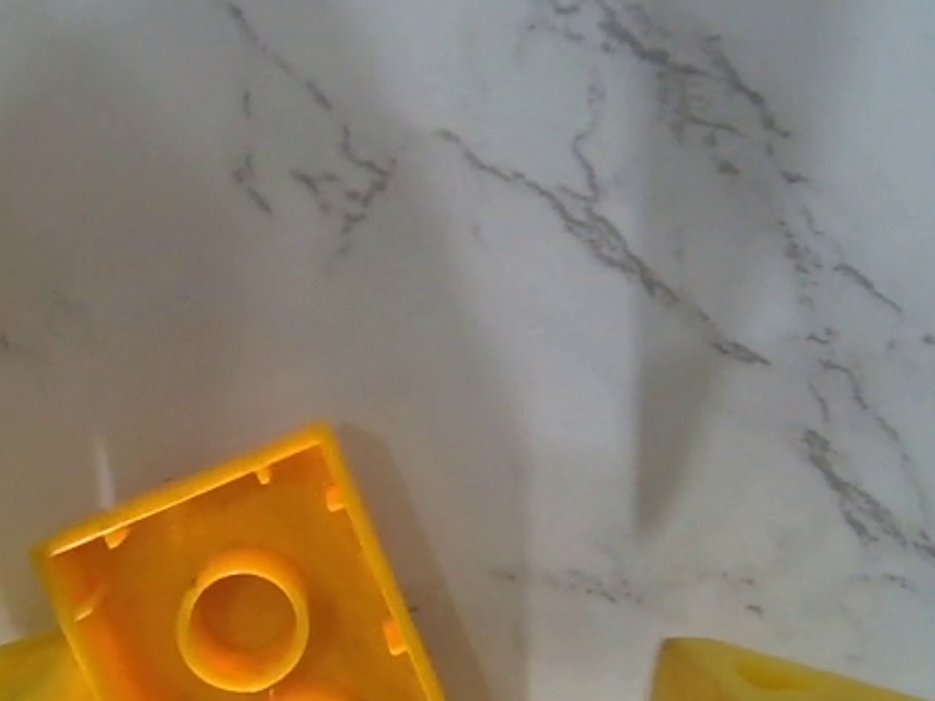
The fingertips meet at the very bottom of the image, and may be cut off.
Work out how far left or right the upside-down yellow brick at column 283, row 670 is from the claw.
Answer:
Left: 1.1 centimetres
